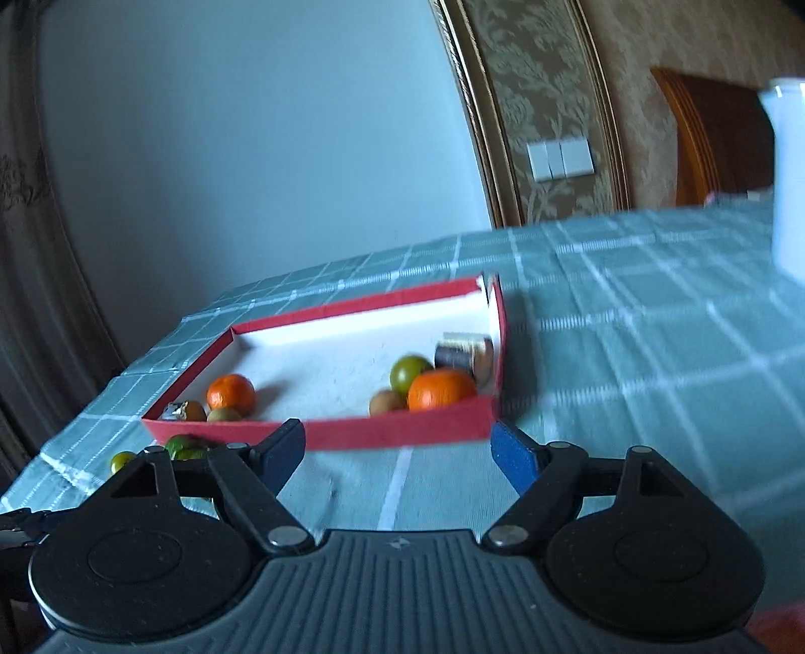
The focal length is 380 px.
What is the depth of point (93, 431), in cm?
36.6
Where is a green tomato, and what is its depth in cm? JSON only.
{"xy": [409, 366], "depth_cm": 26.0}
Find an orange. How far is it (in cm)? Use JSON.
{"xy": [440, 387], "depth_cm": 22.0}
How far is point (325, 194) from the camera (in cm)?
87.9
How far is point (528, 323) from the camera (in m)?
0.33
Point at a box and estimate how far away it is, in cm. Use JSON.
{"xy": [317, 366], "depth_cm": 35.8}
